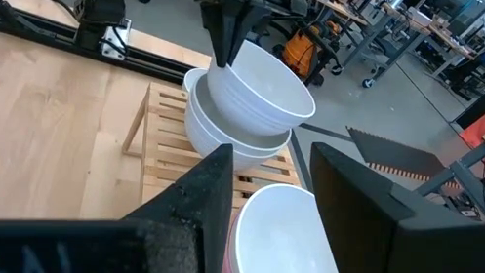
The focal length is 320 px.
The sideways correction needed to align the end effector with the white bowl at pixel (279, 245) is 3.1 cm to the right.
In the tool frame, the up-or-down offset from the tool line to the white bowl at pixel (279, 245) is 21.1 cm down.
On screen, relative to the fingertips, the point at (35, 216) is lower.
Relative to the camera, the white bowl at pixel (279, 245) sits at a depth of 34.2 cm.
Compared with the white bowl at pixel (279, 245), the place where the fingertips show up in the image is higher.
